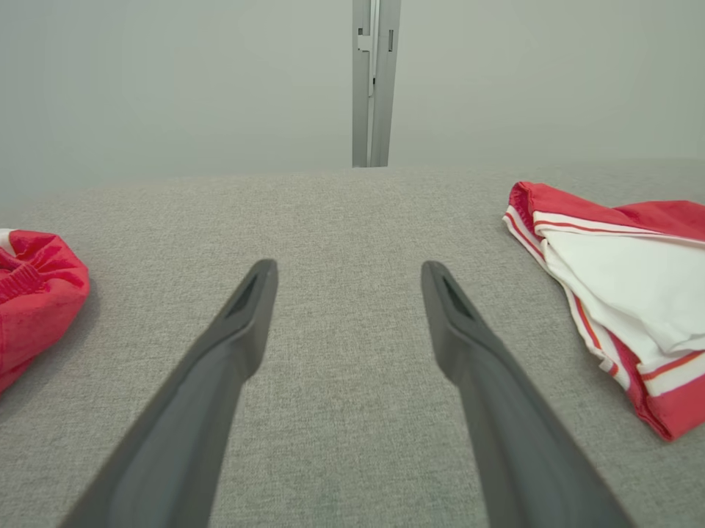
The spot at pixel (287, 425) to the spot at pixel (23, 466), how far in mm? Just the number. 131
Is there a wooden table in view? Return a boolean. false
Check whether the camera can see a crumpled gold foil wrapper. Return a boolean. false
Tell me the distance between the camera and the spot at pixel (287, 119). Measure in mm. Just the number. 708
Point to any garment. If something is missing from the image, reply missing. (698, 216)
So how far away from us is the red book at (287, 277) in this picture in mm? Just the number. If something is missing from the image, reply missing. missing
